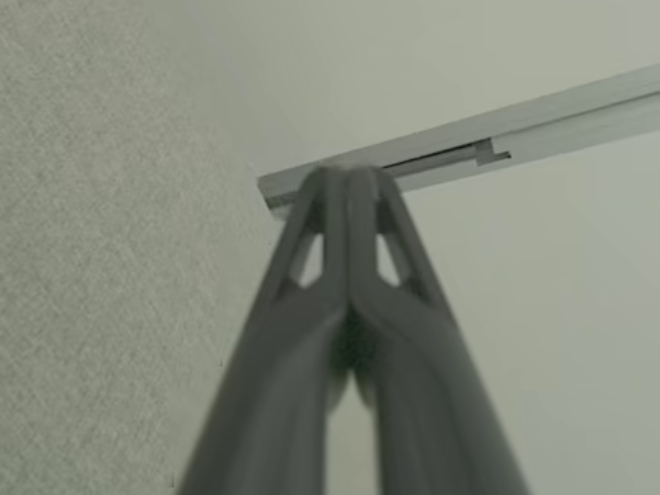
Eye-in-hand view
1. Does the surface at (471, 406) appear closer to the camera than the surface at (404, 67) in this picture?
(A) No (B) Yes
B
2. Tell me how far into the scene the surface at (102, 356) sits, measured from the camera.
(A) 26.9 centimetres (B) 45.1 centimetres
A
3. Between the surface at (644, 197) and the surface at (102, 356), what's the distance?
(A) 63.5 centimetres (B) 148.7 centimetres (C) 97.2 centimetres (D) 41.5 centimetres
A
4. what is the distance from camera to the surface at (232, 303) minus the distance to the surface at (167, 364)
(A) 9.2 centimetres (B) 6.3 centimetres (C) 19.9 centimetres (D) 13.5 centimetres
B
